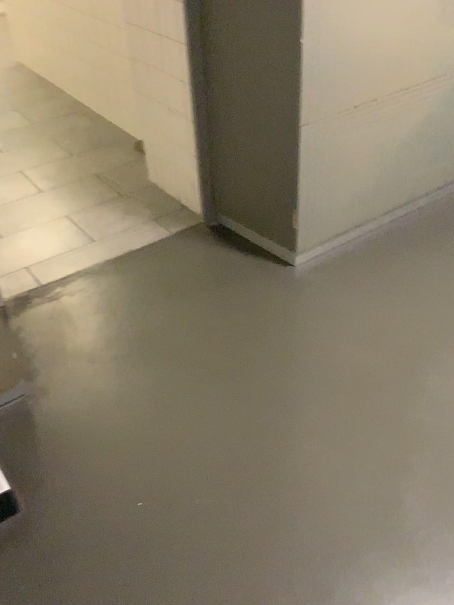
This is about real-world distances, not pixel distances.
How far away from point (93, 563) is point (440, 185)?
215 centimetres

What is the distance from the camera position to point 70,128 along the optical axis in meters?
3.66

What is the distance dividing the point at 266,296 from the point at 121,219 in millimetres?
867

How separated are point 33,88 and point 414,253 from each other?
3.14 meters

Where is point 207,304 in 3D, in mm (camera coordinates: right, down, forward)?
(-74, 8, 2232)

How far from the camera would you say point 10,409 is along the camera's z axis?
1.85m

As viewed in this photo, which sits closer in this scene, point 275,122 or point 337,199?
point 275,122

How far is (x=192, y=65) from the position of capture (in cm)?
227

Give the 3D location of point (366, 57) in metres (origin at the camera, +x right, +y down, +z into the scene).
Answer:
(0.48, -0.84, 2.05)

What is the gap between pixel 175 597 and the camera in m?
1.39

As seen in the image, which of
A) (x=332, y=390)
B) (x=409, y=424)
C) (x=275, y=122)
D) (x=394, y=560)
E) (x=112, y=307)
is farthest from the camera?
(x=112, y=307)

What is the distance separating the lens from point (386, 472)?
1.62 m

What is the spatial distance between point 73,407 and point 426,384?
42.7 inches

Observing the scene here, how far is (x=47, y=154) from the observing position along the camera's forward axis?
11.1ft

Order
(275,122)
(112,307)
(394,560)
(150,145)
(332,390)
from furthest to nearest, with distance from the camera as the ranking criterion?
1. (150,145)
2. (112,307)
3. (275,122)
4. (332,390)
5. (394,560)

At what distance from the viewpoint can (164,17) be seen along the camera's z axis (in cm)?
231

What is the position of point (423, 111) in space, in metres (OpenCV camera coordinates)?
(0.78, -0.76, 2.38)

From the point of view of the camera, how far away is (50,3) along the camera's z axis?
3762mm

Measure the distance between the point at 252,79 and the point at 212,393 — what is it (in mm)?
1075

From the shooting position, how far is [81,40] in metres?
3.55

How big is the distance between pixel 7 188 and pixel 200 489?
2086 mm

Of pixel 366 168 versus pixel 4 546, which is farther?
pixel 366 168

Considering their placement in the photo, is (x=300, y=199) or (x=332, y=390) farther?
(x=300, y=199)
